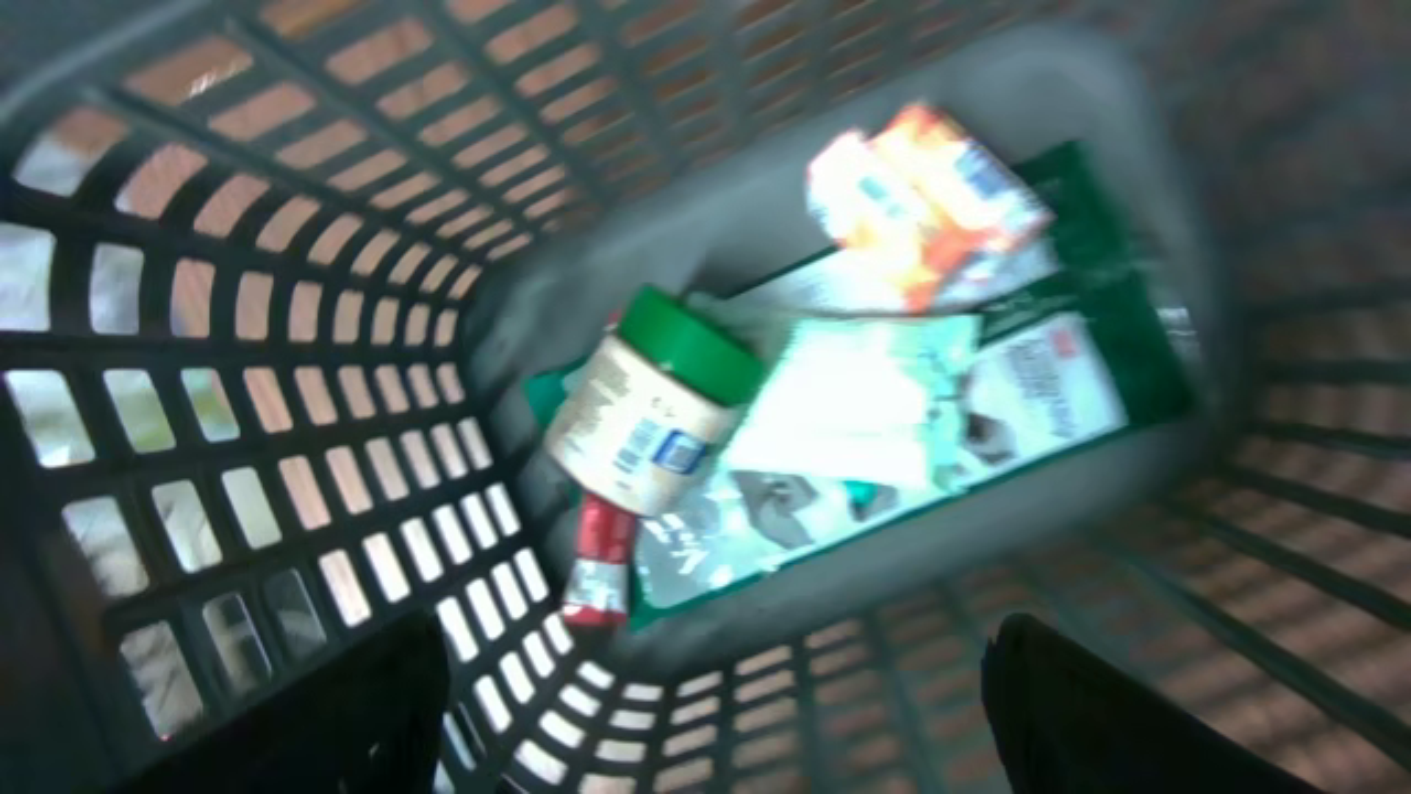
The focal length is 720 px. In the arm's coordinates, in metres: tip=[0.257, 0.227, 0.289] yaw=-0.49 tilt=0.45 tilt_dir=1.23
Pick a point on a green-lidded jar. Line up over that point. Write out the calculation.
Green-lidded jar: at (647, 406)
Spot straight below the gripper: (744, 462)
Offset right in the picture ≈ -0.037 m
Offset up in the picture ≈ 0.028 m
Picture right, in the arm's axes = (cos(yaw), sin(yaw)) = (cos(-0.49), sin(-0.49)) = (0.882, -0.471)
Picture up, in the arm's axes = (-sin(yaw), cos(yaw)) = (0.471, 0.882)
Move = offset right * picture right + offset up * picture up = -0.037 * (0.882, -0.471) + 0.028 * (0.471, 0.882) = (-0.019, 0.042) m
New position = tip + move = (0.257, 0.227) + (-0.019, 0.042) = (0.238, 0.269) m
Distance to move = sqrt((-0.019)^2 + 0.042^2) = 0.046 m
Lined up before the move (within 0.02 m)? 0.046 >= 0.02, so no
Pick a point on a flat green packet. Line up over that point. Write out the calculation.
Flat green packet: at (977, 420)
Spot straight below the gripper: (744, 462)
Offset right in the picture ≈ 0.111 m
Offset up in the picture ≈ 0.022 m
Picture right, in the arm's axes = (cos(yaw), sin(yaw)) = (cos(-0.49), sin(-0.49)) = (0.882, -0.471)
Picture up, in the arm's axes = (-sin(yaw), cos(yaw)) = (0.471, 0.882)
Move = offset right * picture right + offset up * picture up = 0.111 * (0.882, -0.471) + 0.022 * (0.471, 0.882) = (0.108, -0.033) m
New position = tip + move = (0.257, 0.227) + (0.108, -0.033) = (0.365, 0.194) m
Distance to move = sqrt(0.108^2 + (-0.033)^2) = 0.113 m
Lined up before the move (within 0.02 m)? 0.113 >= 0.02, so no
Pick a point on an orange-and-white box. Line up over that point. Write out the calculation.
Orange-and-white box: at (927, 186)
Spot straight below the gripper: (744, 462)
Offset right in the picture ≈ 0.075 m
Offset up in the picture ≈ 0.119 m
Picture right, in the arm's axes = (cos(yaw), sin(yaw)) = (cos(-0.49), sin(-0.49)) = (0.882, -0.471)
Picture up, in the arm's axes = (-sin(yaw), cos(yaw)) = (0.471, 0.882)
Move = offset right * picture right + offset up * picture up = 0.075 * (0.882, -0.471) + 0.119 * (0.471, 0.882) = (0.122, 0.070) m
New position = tip + move = (0.257, 0.227) + (0.122, 0.070) = (0.379, 0.297) m
Distance to move = sqrt(0.122^2 + 0.070^2) = 0.141 m
Lined up before the move (within 0.02 m)? 0.141 >= 0.02, so no
